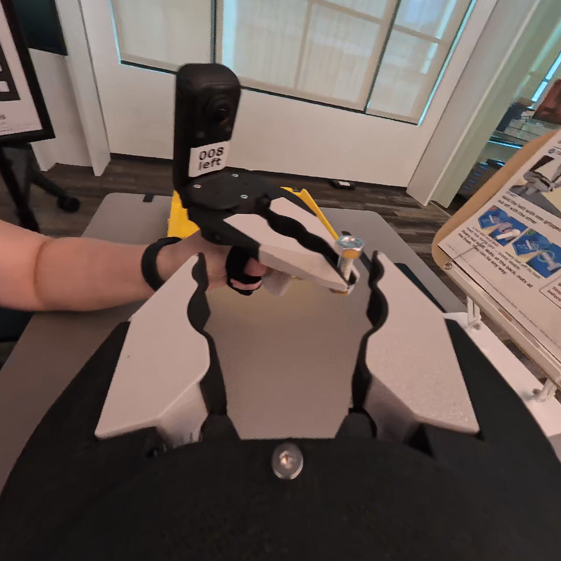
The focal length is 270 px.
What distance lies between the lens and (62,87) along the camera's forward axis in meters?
1.982

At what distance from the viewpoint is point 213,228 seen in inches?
7.67

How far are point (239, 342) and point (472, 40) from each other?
12.271ft

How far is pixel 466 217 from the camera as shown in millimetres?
411

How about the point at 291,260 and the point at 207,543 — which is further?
the point at 291,260

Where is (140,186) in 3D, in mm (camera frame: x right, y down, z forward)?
(-1139, -768, 2238)

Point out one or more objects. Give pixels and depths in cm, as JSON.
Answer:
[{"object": "nut", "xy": [350, 244], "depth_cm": 16.5}, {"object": "bolt", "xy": [346, 265], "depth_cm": 17.5}]

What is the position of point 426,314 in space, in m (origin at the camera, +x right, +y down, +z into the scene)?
(0.048, 0.011, 0.087)

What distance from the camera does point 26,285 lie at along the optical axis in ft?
1.133

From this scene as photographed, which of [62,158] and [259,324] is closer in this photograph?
[259,324]

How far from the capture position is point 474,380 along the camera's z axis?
0.219 feet

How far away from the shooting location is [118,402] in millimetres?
66

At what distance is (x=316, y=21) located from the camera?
7.315 feet

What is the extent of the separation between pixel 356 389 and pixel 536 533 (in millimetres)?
41

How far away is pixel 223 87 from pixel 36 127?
31.94 inches

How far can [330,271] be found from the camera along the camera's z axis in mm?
178

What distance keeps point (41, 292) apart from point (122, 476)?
40.0 cm

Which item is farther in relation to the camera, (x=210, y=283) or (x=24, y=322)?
(x=24, y=322)
